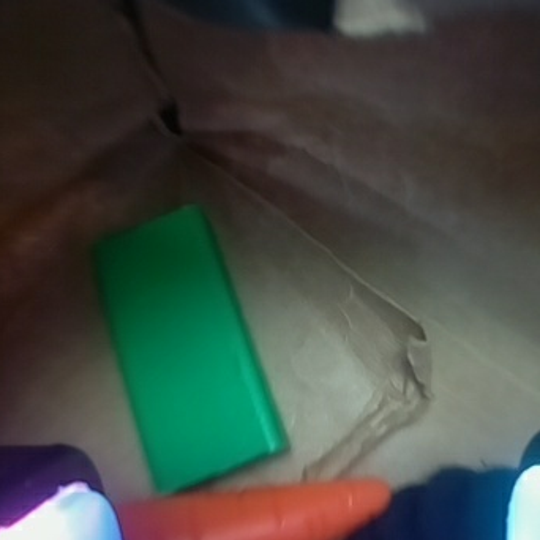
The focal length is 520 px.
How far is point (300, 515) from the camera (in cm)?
10.4
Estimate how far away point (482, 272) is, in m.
0.129
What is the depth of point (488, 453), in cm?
12.0
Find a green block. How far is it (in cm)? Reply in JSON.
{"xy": [206, 416], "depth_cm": 11.2}
